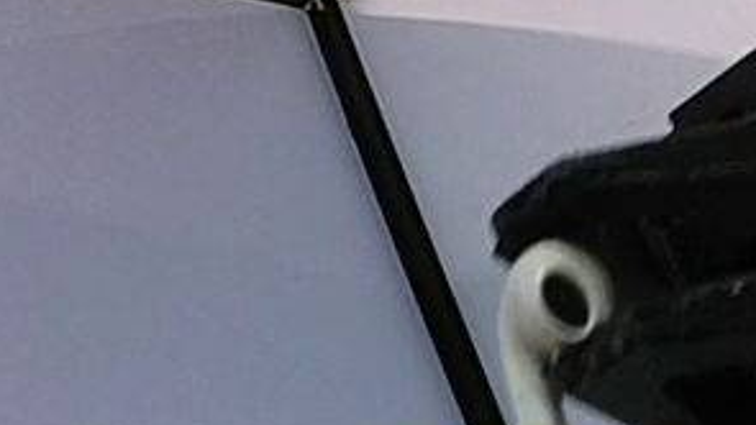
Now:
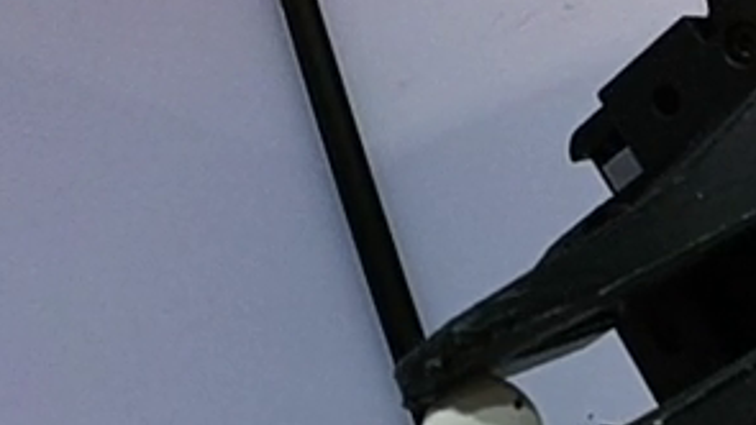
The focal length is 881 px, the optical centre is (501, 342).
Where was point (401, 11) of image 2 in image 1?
[470, 137]
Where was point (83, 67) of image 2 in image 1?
[166, 218]
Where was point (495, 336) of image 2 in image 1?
moved
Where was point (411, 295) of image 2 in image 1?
[501, 416]
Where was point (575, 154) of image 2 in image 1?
moved
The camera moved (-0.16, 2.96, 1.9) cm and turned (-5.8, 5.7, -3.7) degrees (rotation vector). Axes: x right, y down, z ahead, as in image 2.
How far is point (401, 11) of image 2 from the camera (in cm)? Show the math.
Match in image 1: (470, 137)
Lens distortion: too large to triangulate
Depth by eye ~ 84.7 cm
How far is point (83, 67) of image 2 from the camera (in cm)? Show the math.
Match in image 1: (166, 218)
Lens distortion: too large to triangulate
Depth by eye ~ 63.8 cm
